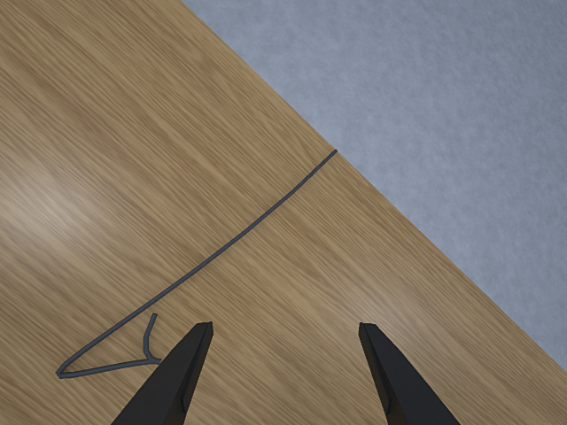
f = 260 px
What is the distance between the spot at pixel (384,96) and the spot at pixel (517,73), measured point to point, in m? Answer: Around 1.075 metres
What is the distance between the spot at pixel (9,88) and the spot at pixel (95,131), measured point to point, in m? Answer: Around 0.068 metres
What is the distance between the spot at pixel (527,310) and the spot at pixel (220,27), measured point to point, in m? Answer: Around 1.813 metres
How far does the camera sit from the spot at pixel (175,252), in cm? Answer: Around 21.3 centimetres
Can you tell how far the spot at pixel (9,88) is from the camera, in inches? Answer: Around 8.0 inches
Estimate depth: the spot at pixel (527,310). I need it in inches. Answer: Around 46.2 inches
